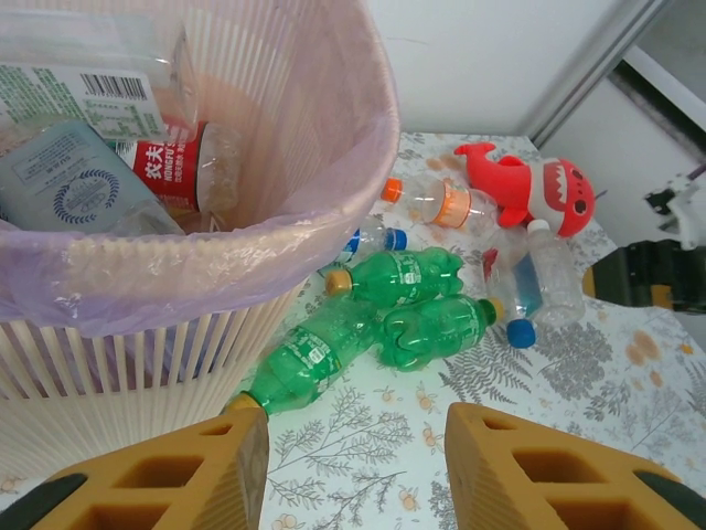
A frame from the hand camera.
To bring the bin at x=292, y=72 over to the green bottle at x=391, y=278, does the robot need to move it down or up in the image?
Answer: down
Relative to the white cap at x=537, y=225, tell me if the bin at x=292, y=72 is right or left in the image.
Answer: left
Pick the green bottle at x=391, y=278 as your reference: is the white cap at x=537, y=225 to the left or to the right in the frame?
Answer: right
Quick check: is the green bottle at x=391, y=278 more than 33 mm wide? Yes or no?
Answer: Yes.
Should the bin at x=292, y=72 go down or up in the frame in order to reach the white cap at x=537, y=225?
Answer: down
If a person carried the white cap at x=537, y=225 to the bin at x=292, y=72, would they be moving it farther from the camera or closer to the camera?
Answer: closer
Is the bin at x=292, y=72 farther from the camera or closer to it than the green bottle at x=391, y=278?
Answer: closer
